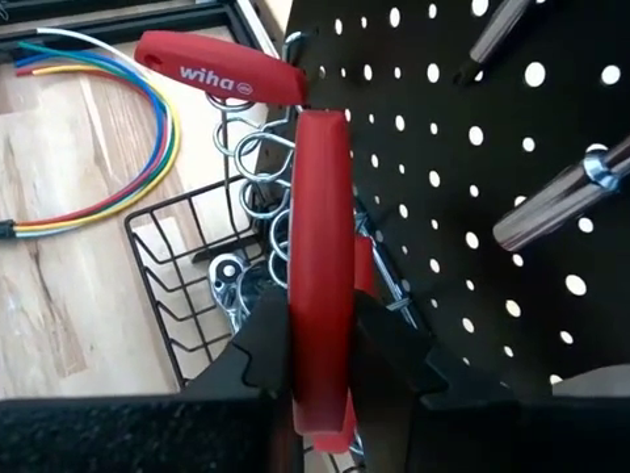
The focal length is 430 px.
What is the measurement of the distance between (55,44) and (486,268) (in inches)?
18.88

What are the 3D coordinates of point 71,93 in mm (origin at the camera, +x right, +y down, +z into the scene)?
(-255, -149, 423)

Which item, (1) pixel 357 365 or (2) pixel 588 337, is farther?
(2) pixel 588 337

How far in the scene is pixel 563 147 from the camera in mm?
108

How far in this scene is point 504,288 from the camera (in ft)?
0.460

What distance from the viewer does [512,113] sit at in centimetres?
11.7

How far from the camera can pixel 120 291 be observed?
1.183ft

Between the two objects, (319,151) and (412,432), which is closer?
(412,432)

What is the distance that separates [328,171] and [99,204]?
350 millimetres

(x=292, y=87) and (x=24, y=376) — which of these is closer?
(x=292, y=87)

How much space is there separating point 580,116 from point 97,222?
0.383 meters

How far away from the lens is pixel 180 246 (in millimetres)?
389

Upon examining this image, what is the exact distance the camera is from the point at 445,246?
6.28 inches

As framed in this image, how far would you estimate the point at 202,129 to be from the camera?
0.443 meters

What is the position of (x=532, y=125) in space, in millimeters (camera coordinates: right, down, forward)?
(56, -29, 113)

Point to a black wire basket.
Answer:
(188, 263)

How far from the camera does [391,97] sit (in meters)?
0.159

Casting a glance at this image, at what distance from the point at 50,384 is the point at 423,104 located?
0.343m
